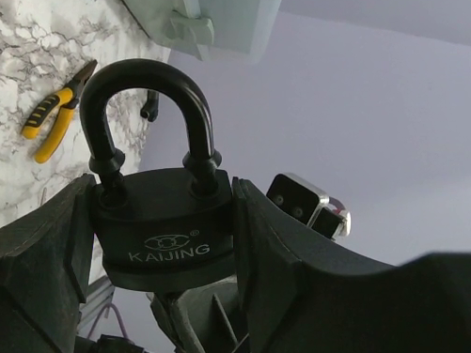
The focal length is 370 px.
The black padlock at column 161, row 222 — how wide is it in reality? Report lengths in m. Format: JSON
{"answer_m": 0.041}
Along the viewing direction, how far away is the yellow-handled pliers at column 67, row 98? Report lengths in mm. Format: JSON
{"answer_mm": 406}
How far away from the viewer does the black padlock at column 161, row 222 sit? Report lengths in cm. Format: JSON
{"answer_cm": 12.3}
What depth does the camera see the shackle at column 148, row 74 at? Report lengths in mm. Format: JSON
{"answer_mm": 103}
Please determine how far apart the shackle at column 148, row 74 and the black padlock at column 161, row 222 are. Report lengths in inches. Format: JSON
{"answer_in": 2.0}
